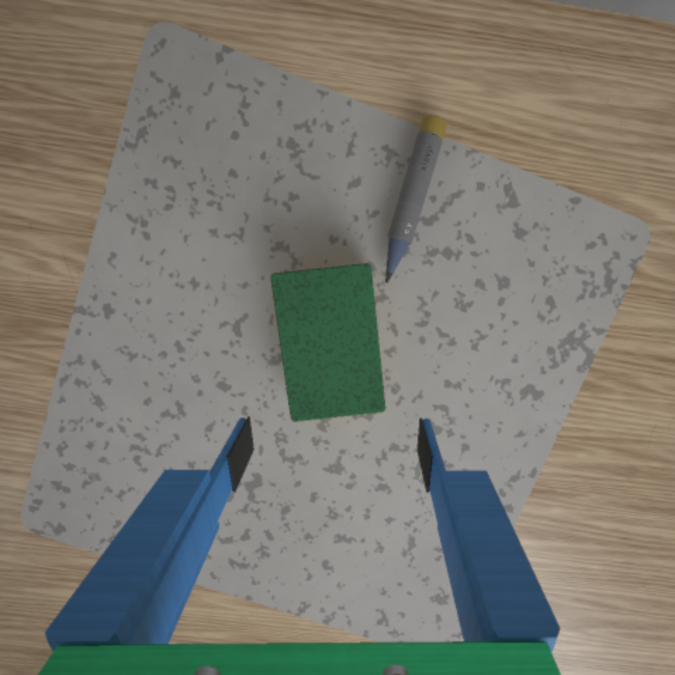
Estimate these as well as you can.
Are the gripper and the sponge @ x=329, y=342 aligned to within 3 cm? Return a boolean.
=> True
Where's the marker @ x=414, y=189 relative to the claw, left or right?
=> Right
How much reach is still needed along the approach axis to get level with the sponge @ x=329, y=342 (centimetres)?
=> 7.8 cm
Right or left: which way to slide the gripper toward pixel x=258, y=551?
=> Left
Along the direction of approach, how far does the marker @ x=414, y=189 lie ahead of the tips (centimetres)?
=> 11.2 cm
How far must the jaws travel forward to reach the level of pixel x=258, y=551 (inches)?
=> 2.7 in
